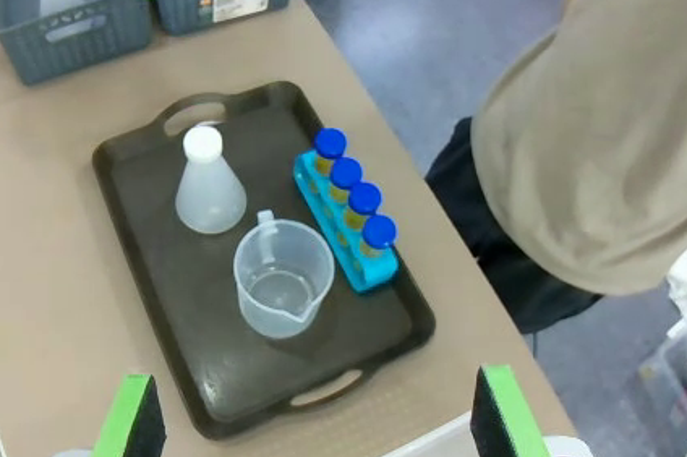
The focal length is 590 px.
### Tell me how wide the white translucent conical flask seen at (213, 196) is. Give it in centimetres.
6.3 cm

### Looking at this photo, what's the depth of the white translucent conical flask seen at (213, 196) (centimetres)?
62.7 cm

